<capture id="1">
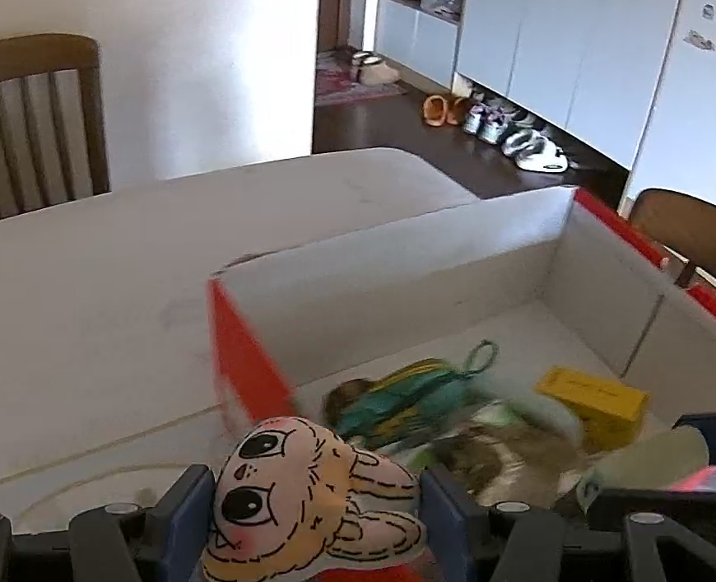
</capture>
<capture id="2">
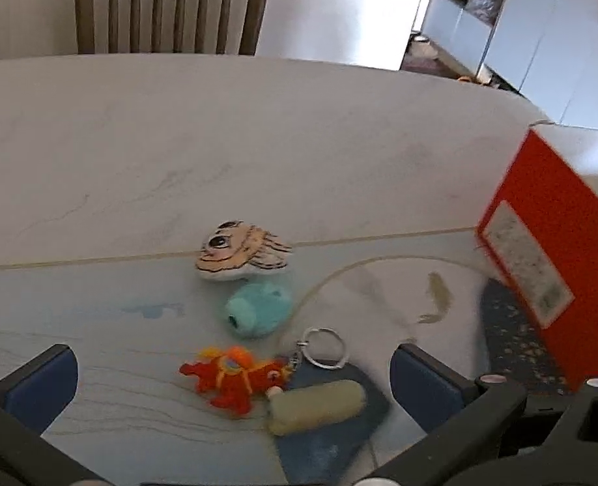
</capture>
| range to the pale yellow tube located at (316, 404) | 0.24m. |
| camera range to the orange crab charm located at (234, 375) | 0.24m. |
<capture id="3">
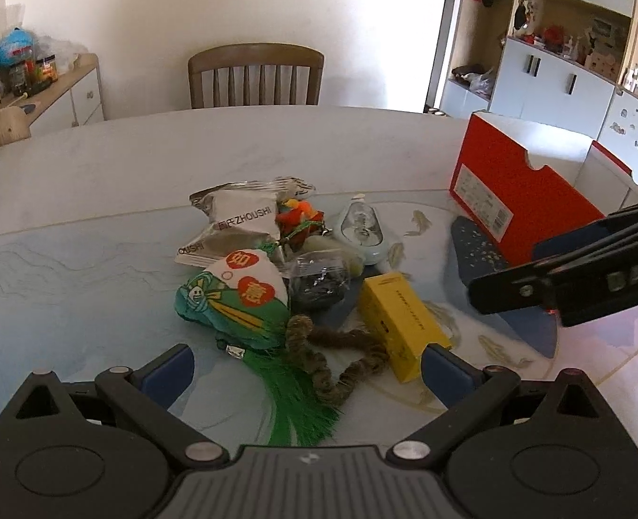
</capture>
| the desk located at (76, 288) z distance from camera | 0.24m. |
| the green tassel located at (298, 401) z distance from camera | 0.20m. |
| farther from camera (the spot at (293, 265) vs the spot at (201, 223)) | The spot at (201, 223). |
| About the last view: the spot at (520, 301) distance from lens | 0.13m. |
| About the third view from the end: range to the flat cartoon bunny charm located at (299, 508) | 0.13m. |
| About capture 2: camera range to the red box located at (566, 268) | 0.31m. |
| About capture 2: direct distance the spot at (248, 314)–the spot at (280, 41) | 1.14m. |
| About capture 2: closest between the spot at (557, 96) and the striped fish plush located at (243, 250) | The striped fish plush located at (243, 250). |
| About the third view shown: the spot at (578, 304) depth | 0.11m. |
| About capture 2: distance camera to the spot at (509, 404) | 0.09m. |
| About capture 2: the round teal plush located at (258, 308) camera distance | 0.27m. |
